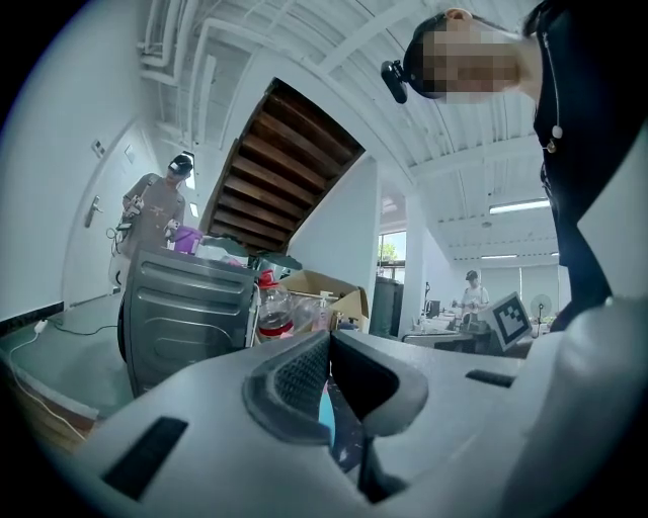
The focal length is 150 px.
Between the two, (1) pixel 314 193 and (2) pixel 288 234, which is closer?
(1) pixel 314 193

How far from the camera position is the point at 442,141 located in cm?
121.7

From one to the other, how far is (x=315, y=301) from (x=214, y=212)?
1.798 meters

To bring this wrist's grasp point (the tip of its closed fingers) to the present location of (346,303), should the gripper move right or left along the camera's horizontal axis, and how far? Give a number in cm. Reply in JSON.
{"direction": "right", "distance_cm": 9.9}

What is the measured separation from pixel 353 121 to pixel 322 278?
4.677 feet

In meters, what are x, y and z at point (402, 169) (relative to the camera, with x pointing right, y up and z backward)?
(0.907, 1.050, -1.557)

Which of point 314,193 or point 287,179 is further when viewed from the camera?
point 314,193

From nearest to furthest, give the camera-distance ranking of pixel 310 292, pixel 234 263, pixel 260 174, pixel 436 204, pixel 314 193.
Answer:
1. pixel 234 263
2. pixel 310 292
3. pixel 260 174
4. pixel 314 193
5. pixel 436 204

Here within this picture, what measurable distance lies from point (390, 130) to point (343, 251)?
1.436m

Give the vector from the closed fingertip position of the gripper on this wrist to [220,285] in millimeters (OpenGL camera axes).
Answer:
(-421, -57, -415)

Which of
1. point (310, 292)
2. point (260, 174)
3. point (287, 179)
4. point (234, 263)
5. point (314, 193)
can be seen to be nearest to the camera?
point (234, 263)

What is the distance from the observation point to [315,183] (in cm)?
176.7

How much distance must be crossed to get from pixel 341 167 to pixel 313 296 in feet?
5.255

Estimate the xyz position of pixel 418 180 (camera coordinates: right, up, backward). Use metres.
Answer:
(1.262, 1.054, -1.769)

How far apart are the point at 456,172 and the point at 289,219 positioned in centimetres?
246.3

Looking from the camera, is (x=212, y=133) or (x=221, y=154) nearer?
(x=212, y=133)

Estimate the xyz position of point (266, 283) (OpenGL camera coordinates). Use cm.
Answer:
(-30.1, -13.3, -74.4)

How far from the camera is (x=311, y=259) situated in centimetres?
200.6

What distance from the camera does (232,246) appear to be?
1164 millimetres

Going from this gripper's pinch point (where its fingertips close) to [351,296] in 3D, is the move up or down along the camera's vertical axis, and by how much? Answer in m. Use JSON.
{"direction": "down", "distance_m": 0.152}

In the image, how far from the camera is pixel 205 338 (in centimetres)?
46.7

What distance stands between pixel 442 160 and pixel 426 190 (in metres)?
0.682

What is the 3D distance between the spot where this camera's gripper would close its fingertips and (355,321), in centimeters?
71.7

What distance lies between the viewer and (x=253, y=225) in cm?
203.6

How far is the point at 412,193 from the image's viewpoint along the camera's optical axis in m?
1.918

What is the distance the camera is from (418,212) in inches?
73.11

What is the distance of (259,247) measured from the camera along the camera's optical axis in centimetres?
226.3
